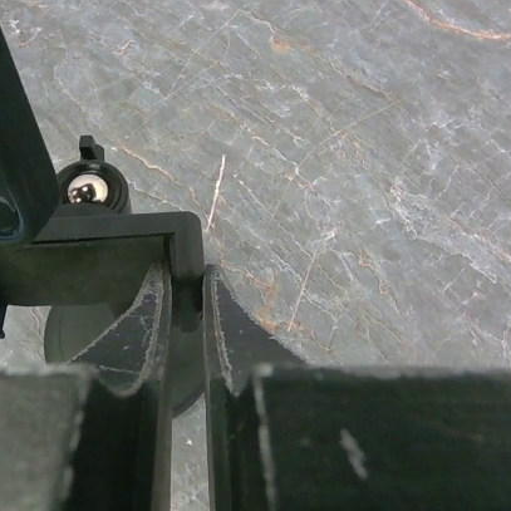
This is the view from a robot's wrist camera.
Where does the phone stand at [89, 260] sit, left or right, with respect to the gripper?
A. right
B. left
B. left

At what distance from the camera does the phone stand appear?
A. 27.8 cm
B. 4.9 cm
C. 15.6 cm
D. 8.8 cm
C. 15.6 cm

